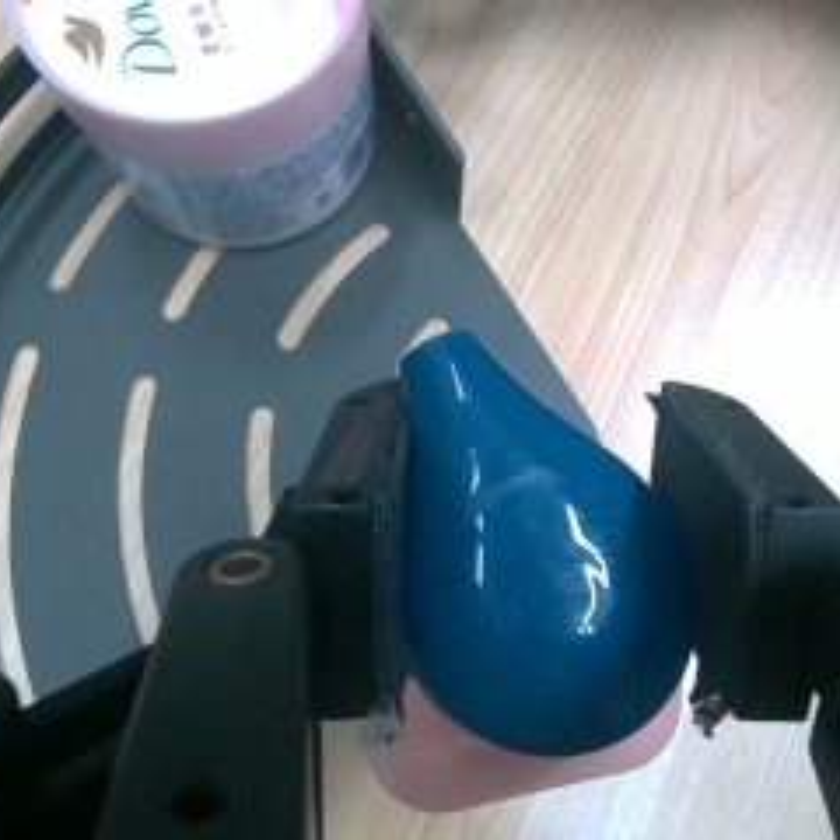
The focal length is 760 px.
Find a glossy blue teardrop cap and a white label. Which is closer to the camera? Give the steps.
Glossy blue teardrop cap: at (544, 572), depth ≈ 8.9 cm
White label: at (169, 61), depth ≈ 19.5 cm
Depths: 8.9 < 19.5
Closer to the camera: glossy blue teardrop cap
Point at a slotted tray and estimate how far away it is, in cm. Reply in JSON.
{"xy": [96, 379], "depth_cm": 24.4}
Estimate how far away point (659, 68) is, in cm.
28.9
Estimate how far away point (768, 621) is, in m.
0.078
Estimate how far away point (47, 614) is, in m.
0.225
